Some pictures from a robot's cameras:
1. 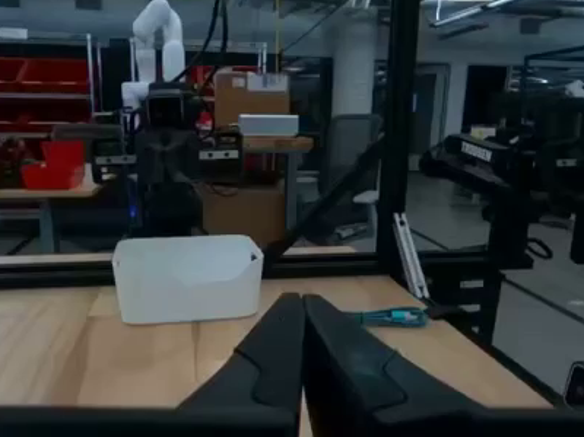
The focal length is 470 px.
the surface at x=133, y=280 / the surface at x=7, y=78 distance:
3.83 m
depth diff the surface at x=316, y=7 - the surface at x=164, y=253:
4.36 m
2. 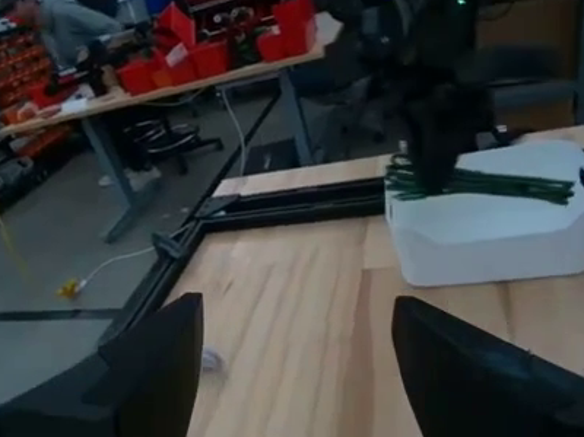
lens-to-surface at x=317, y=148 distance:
2.70 m
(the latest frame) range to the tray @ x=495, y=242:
0.45 m
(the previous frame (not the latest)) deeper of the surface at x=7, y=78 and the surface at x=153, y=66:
the surface at x=7, y=78
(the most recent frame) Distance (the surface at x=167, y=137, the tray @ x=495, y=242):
3.39 m
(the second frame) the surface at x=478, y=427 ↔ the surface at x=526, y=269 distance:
0.43 m
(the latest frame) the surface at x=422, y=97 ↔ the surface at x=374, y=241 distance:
0.26 m
